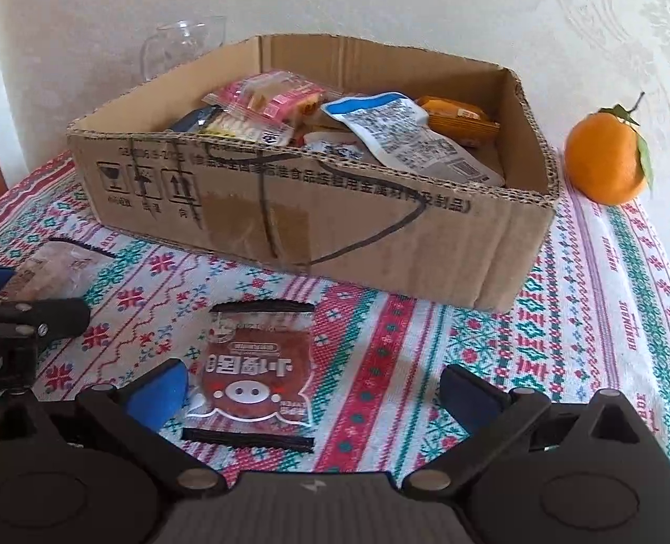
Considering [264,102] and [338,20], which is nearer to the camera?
[264,102]

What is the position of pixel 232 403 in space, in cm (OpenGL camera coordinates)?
(-3.8, -4.9, -13.8)

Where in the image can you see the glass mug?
[186, 45]

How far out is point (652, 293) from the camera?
0.202 metres

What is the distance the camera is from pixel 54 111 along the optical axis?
571 millimetres

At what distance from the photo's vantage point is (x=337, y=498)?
53 mm

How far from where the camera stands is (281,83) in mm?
280

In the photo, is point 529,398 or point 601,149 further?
point 601,149

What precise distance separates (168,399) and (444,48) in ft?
1.270

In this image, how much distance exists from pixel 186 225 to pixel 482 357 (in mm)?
157

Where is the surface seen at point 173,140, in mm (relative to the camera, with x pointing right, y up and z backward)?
(-70, 58, -155)

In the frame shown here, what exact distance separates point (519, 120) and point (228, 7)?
14.02 inches

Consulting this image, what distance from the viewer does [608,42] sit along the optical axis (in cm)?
26.7

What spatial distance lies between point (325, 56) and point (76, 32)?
0.456 meters

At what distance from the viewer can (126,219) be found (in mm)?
204

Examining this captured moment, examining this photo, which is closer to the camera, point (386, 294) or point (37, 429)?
point (37, 429)

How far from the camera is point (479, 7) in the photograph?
0.300 meters

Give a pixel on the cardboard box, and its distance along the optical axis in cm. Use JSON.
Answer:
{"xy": [328, 224], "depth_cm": 16.3}

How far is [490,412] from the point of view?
97 millimetres
